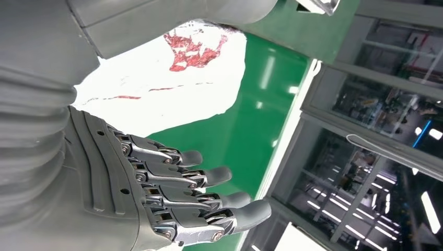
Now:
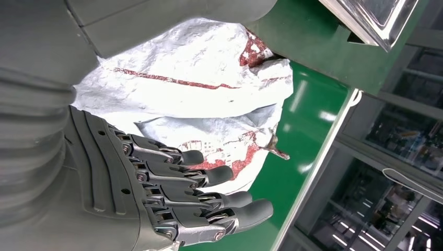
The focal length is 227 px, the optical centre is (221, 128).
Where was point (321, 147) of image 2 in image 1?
[286, 119]
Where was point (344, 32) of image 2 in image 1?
[293, 3]
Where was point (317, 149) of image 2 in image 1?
[282, 121]
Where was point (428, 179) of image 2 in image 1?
[385, 140]
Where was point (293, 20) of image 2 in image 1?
out of view
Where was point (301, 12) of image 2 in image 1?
out of view
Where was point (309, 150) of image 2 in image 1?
[275, 121]
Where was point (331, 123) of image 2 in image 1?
[295, 94]
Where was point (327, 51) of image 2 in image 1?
[280, 21]
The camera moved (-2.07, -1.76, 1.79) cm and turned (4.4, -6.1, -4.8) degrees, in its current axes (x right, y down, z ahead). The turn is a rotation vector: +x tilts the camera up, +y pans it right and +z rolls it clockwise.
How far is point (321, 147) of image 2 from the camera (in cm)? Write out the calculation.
Match in image 1: (286, 119)
Lens distortion: small
Corrected for the turn = (286, 119) rotated by (-4.4, 6.1, 4.8) degrees = (313, 143)
Parallax in x = 313 - 321 = -8 px, too small to triangulate
Estimated depth ≈ 78.9 cm
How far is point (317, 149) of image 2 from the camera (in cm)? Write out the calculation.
Match in image 1: (282, 121)
Lens distortion: small
Corrected for the turn = (282, 121) rotated by (-4.4, 6.1, 4.8) degrees = (309, 145)
Parallax in x = 309 - 317 = -8 px, too small to triangulate
Estimated depth ≈ 78.9 cm
